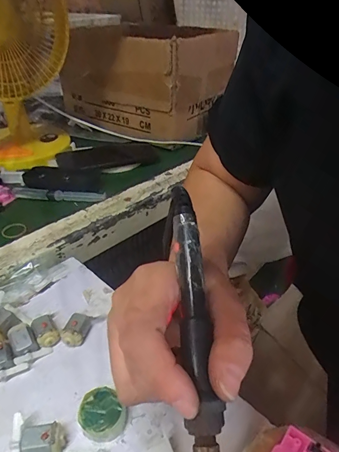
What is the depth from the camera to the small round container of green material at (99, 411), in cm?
25.8
